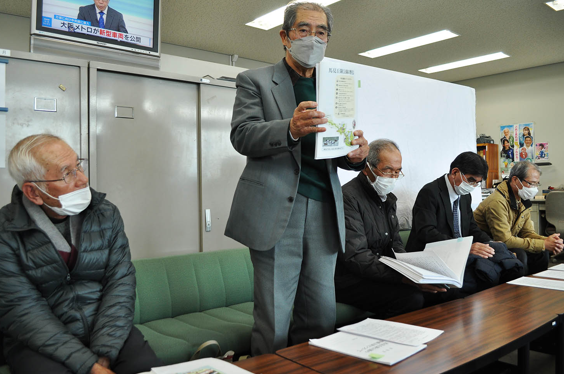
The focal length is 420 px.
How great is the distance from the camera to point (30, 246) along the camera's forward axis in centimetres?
140

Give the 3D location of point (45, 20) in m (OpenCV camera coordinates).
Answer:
(-1.63, -1.15, 2.90)

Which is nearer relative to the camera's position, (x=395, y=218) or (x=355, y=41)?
(x=395, y=218)

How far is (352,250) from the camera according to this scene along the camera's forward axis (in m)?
2.20

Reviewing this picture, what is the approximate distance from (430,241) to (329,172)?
1433mm

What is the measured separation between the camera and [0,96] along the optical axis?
8.41 feet

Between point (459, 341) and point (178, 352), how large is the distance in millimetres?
1129

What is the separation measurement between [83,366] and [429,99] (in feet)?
12.2

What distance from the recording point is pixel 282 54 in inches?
308

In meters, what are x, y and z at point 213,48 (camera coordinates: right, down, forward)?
(-1.18, -2.39, 7.26)

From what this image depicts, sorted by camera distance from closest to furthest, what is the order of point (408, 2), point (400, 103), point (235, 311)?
point (235, 311)
point (400, 103)
point (408, 2)

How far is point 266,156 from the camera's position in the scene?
1504 mm

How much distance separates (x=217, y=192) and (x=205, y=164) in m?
0.25

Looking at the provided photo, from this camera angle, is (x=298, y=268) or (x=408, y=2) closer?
(x=298, y=268)

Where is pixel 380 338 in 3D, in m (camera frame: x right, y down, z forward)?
(0.30, 0.45, 1.26)

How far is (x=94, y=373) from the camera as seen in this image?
1281mm

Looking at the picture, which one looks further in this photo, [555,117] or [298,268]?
[555,117]

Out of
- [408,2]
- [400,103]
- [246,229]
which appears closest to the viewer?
[246,229]

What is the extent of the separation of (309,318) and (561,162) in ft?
27.7

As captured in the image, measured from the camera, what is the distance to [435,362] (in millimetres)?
1092

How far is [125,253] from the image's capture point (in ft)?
5.36

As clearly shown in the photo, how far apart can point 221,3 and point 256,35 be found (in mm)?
1251

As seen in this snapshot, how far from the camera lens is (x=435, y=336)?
51.3 inches
